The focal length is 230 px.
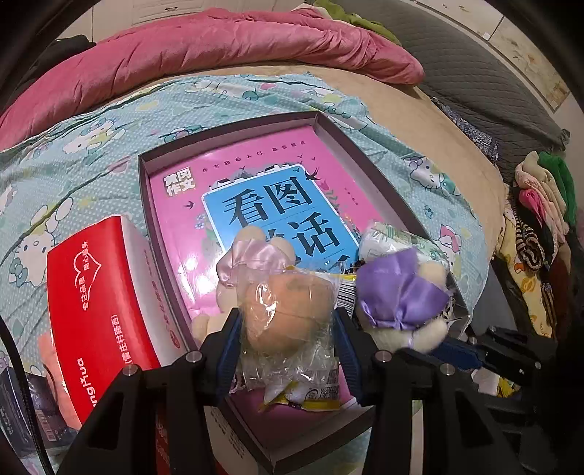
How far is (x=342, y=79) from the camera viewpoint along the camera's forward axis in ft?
1.59

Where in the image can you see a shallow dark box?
[146, 172]

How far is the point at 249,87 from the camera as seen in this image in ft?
0.96

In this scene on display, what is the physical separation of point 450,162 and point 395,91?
400mm

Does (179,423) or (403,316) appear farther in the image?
(403,316)

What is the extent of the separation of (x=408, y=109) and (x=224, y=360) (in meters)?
0.79

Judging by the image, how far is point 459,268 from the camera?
25.5 centimetres

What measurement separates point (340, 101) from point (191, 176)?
0.34m

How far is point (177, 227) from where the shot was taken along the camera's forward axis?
18.4 centimetres

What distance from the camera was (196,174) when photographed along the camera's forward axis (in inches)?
8.22

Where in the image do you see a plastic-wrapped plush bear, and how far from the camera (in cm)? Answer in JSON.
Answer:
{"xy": [288, 314], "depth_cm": 9.4}

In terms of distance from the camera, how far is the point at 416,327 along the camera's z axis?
0.12 meters

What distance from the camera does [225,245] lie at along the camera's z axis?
0.606 feet

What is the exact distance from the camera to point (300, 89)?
0.36 meters

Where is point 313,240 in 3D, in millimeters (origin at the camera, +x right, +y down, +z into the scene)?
(21, -13, 200)

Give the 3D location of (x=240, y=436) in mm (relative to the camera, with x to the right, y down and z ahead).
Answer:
(-32, 117, 108)

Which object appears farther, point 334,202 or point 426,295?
point 334,202

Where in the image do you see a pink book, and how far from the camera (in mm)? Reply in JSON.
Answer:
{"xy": [190, 227], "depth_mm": 186}

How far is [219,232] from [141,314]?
0.367 feet

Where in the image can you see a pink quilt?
(204, 51)

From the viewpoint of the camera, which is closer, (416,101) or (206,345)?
(206,345)
